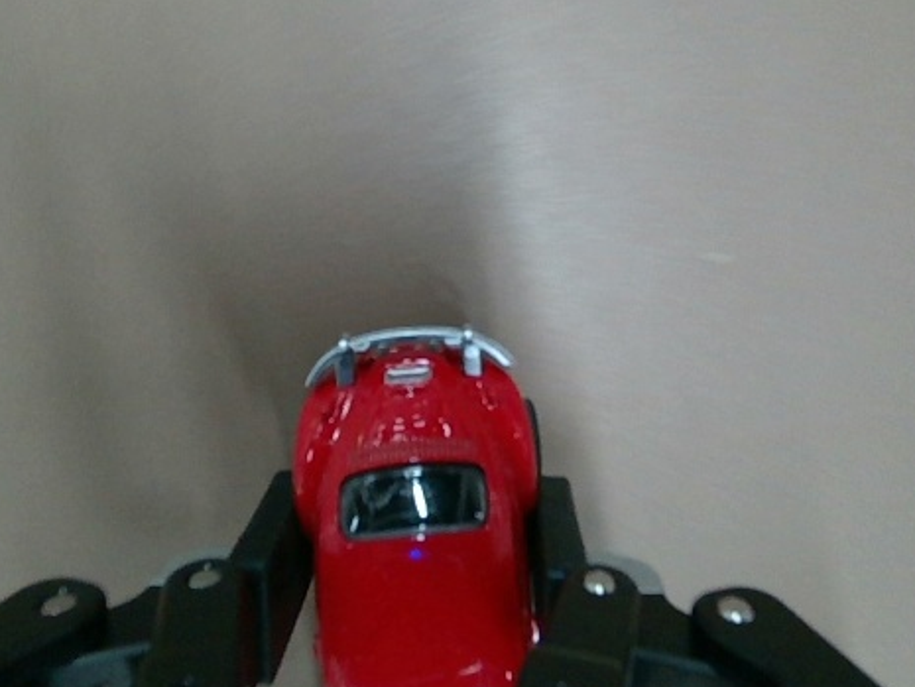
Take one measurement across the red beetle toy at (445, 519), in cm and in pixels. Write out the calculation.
Physical size ≈ 4.0 cm
Opposite edges: (302, 519), (524, 519)
Size in the image = 524 - 302 = 222 px
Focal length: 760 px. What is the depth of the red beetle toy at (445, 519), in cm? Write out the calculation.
Depth = focal length * physical size / size in the image = 760 * 4.0 / 222 = 13.7 cm
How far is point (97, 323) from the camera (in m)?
0.176
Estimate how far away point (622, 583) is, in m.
0.116
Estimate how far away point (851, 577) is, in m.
0.195
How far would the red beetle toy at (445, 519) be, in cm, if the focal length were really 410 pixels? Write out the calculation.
Depth = focal length * physical size / size in the image = 410 * 4.0 / 222 = 7.4 cm
